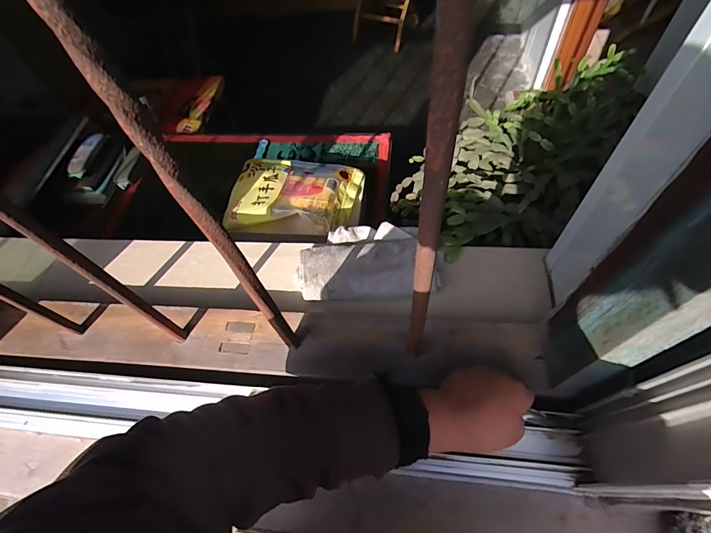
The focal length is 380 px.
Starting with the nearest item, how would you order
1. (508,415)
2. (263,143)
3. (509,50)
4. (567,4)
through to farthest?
(508,415)
(263,143)
(567,4)
(509,50)

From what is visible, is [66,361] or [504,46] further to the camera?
[504,46]

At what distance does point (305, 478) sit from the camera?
0.275 meters

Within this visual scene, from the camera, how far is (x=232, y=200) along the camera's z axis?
2.841 feet

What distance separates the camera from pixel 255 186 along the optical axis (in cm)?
86.5

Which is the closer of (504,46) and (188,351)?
(188,351)

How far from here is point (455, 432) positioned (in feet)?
1.019

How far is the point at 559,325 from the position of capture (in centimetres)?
40.2

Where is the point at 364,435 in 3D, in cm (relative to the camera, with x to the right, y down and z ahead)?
(0.6, 12.9, 28.8)

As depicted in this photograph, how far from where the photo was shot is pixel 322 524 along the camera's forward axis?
416 mm

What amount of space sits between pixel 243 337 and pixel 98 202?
92.8 cm

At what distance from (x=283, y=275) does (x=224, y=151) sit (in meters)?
0.763

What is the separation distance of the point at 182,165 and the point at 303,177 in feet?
1.559

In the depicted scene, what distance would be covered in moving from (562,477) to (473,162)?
56.7 centimetres

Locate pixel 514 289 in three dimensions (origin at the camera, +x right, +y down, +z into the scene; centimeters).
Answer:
(22.1, 3.2, 52.4)

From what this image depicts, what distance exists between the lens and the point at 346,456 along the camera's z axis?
285 millimetres

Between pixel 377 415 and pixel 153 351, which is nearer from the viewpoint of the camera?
pixel 377 415

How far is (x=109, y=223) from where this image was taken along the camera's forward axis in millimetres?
1063

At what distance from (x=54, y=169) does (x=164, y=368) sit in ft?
2.943

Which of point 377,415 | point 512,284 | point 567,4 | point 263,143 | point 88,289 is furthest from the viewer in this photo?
point 567,4

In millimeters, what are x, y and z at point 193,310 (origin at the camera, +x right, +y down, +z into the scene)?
(-221, 59, 512)

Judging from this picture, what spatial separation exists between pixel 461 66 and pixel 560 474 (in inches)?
16.80

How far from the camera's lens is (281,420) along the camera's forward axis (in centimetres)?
27.4
